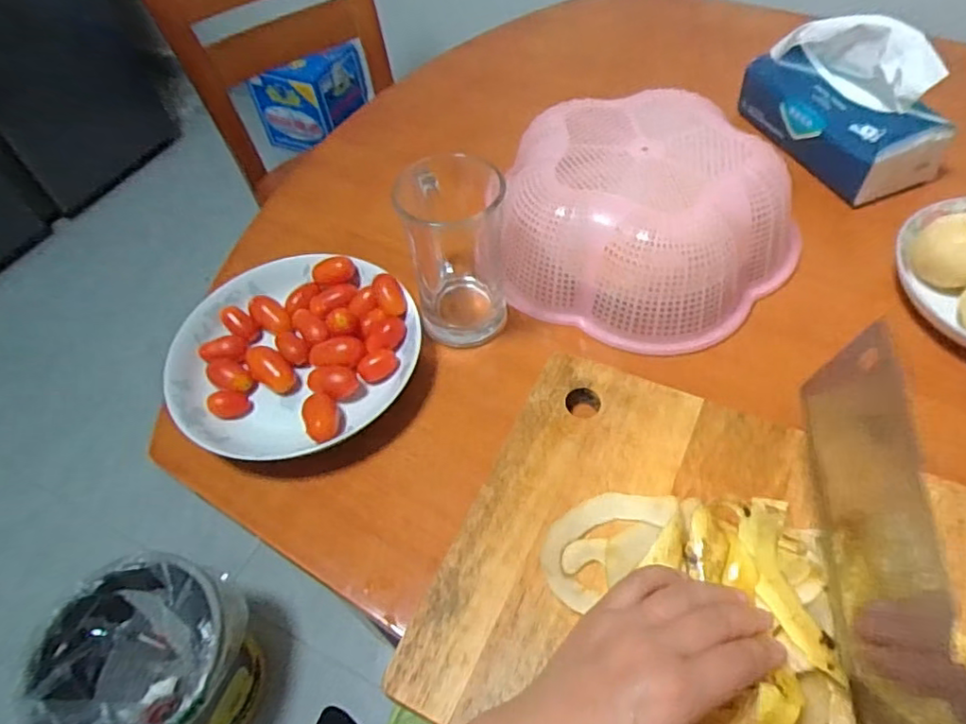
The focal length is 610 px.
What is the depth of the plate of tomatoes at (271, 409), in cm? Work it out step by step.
Endpoints: (165, 355), (420, 353)
Actual span ≈ 19.8 cm
Span in pixels = √((420 - 165)² + (355 - 353)²) = 255 px
Distance = focal length · actual span / span in pixels = 610 · 19.8 / 255 = 47.4 cm
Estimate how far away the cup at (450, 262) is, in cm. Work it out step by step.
Endpoints: (448, 154), (451, 347)
Actual span ≈ 14.9 cm
Span in pixels = √((451 - 448)² + (347 - 154)²) = 193 px
Distance = focal length · actual span / span in pixels = 610 · 14.9 / 193 = 47.1 cm
